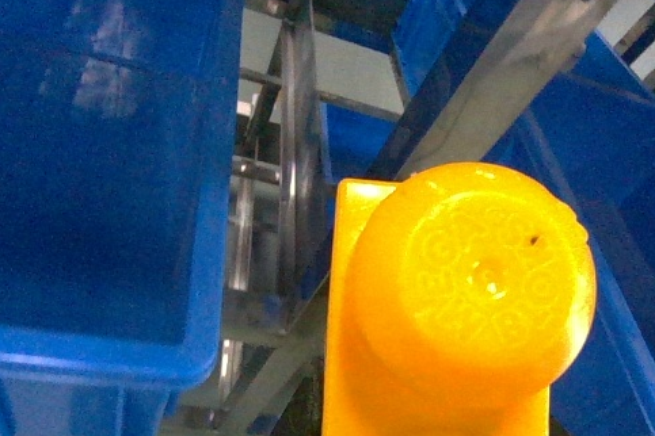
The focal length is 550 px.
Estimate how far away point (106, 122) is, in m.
0.551
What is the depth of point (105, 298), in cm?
44.6
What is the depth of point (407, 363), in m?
0.063
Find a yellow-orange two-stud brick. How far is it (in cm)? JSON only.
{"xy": [452, 386], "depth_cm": 6.3}
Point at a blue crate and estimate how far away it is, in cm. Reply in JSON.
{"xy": [60, 169], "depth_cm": 50.3}
